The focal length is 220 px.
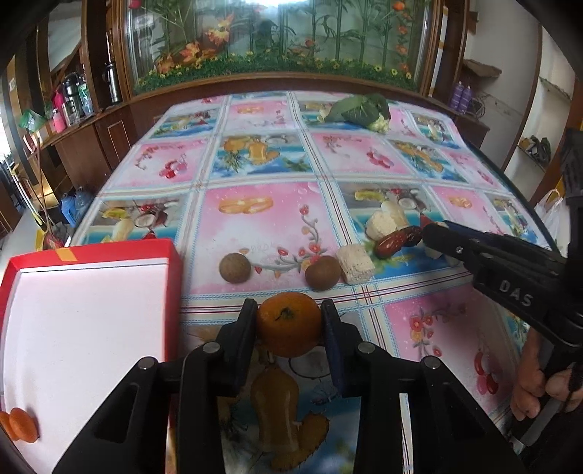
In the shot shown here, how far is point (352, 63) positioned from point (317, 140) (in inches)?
43.88

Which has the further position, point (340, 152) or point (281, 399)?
point (340, 152)

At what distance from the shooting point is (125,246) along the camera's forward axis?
0.14m

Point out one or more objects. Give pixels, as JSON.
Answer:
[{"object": "red box", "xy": [87, 329]}]

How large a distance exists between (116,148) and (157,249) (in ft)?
4.45

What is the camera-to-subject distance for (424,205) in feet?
0.76

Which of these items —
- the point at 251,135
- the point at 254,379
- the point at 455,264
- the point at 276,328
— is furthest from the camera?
the point at 251,135

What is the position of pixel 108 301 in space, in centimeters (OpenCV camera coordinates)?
(-14.3, 4.3, 13.2)

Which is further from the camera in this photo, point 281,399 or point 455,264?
point 455,264

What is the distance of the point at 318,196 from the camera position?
0.23 meters

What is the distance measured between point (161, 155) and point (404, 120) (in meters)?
0.51

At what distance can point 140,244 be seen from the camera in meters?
0.14

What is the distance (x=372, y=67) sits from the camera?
93.9 centimetres

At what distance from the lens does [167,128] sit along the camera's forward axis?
13.60 inches

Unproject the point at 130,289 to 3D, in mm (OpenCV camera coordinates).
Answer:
(-124, 33, 142)

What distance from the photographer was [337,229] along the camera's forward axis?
0.662 ft

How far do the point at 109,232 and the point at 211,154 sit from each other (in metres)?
0.17

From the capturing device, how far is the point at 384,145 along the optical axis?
0.33 metres
